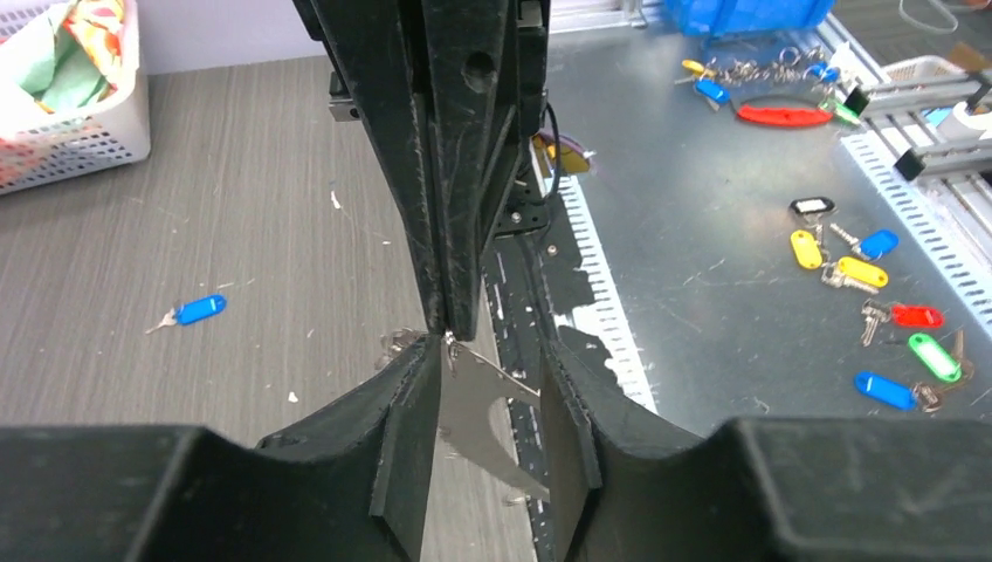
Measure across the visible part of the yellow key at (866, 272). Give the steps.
Physical size ~ 5.1 cm
Edge pixels: (837, 262), (887, 280)
Size in pixels = sqrt((887 - 837)**2 + (280 - 262)**2) = 53 px
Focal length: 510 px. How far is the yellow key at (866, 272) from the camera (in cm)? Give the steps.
Depth = focal length * physical size / size in pixels = 510 * 5.1 / 53 = 49.1 cm
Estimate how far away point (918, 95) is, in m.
0.633
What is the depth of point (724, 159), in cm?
60.2
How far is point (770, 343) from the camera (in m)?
0.476
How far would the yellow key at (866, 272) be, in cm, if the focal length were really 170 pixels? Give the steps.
Depth = focal length * physical size / size in pixels = 170 * 5.1 / 53 = 16.4 cm
